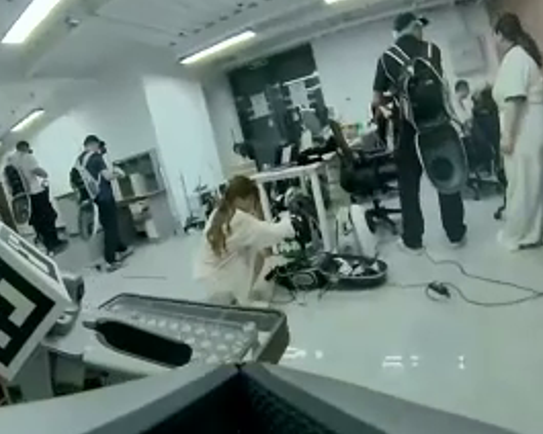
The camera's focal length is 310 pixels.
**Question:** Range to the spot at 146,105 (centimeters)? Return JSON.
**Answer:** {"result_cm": 378.5}

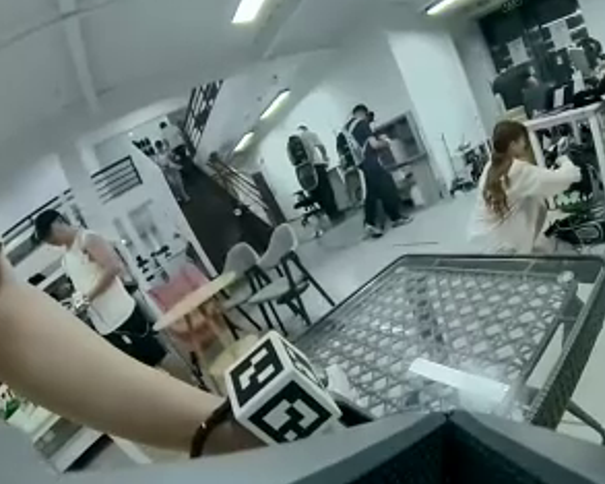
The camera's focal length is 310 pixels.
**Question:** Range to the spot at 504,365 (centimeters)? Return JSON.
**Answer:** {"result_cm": 34.1}

